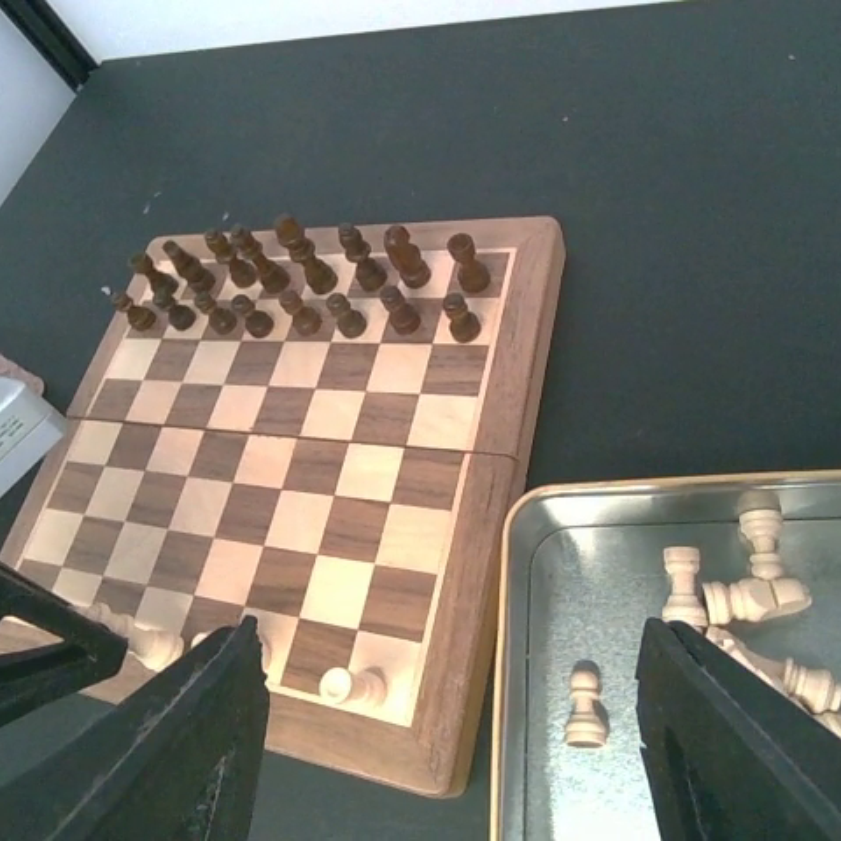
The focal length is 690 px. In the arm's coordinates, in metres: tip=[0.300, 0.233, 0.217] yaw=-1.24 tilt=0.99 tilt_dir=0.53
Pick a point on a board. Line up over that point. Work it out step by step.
Board: pixel (319, 482)
Spot straight below the gripper: (602, 755)
Gap right in the picture ≈ -0.121 m
Gap up in the picture ≈ 0.123 m
Picture right, in the arm's axes = (cos(yaw), sin(yaw)) = (cos(-1.24), sin(-1.24)) = (0.325, -0.946)
Picture up, in the arm's axes = (-sin(yaw), cos(yaw)) = (0.946, 0.325)
Move = gap right · picture right + gap up · picture up = -0.121 · (0.325, -0.946) + 0.123 · (0.946, 0.325) = (0.077, 0.154) m
Target = tip + move = (0.300, 0.233) + (0.077, 0.154) = (0.377, 0.387) m
Length of the move = √(0.077² + 0.154²) = 0.172 m
Lined up before moving (within 0.02 m)? 0.172 ≥ 0.02, so no
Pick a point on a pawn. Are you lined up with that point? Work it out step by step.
Pawn: pixel (463, 323)
Spot straight below the gripper: (602, 755)
Gap right in the picture ≈ -0.043 m
Gap up in the picture ≈ 0.193 m
Picture right, in the arm's axes = (cos(yaw), sin(yaw)) = (cos(-1.24), sin(-1.24)) = (0.325, -0.946)
Picture up, in the arm's axes = (-sin(yaw), cos(yaw)) = (0.946, 0.325)
Move = gap right · picture right + gap up · picture up = -0.043 · (0.325, -0.946) + 0.193 · (0.946, 0.325) = (0.169, 0.103) m
Target = tip + move = (0.300, 0.233) + (0.169, 0.103) = (0.469, 0.336) m
Length of the move = √(0.169² + 0.103²) = 0.198 m
Lined up (within 0.02 m)? 0.198 ≥ 0.02, so no
